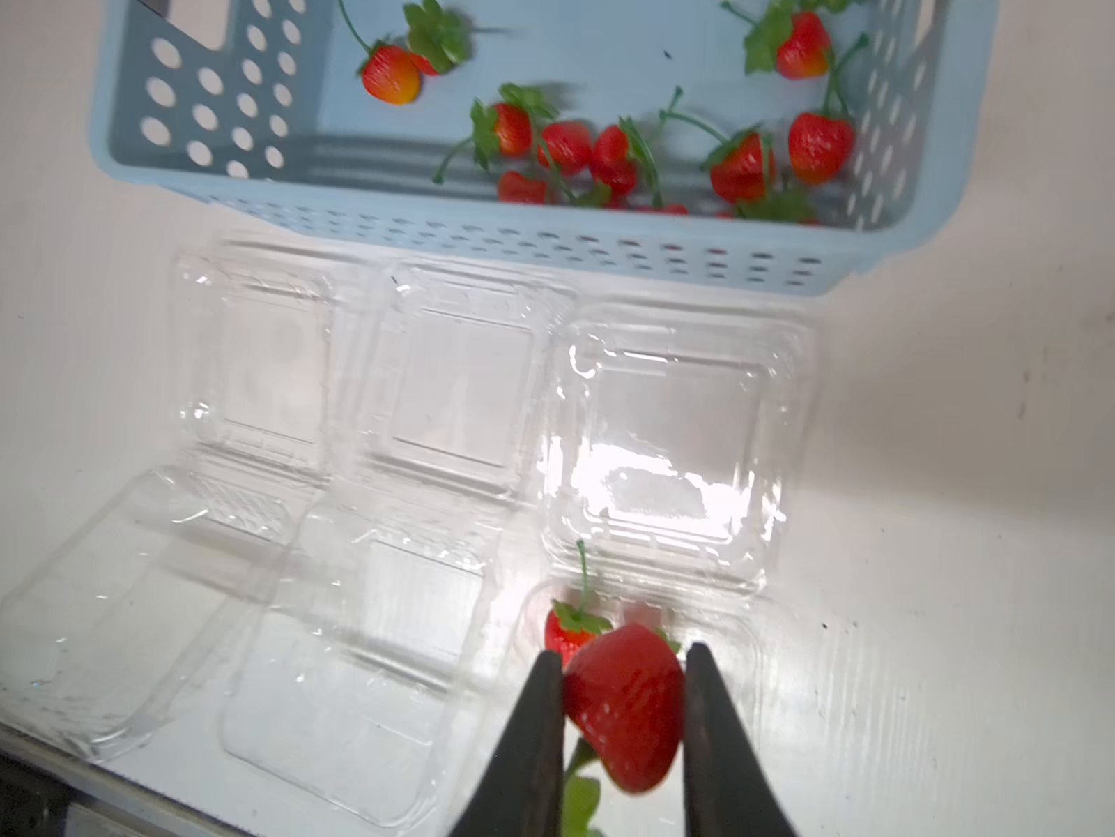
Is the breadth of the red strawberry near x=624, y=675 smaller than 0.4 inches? nope
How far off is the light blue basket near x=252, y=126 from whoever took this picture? Roughly 8.9 inches from the viewpoint.
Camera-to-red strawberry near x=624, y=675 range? 3.4 inches.
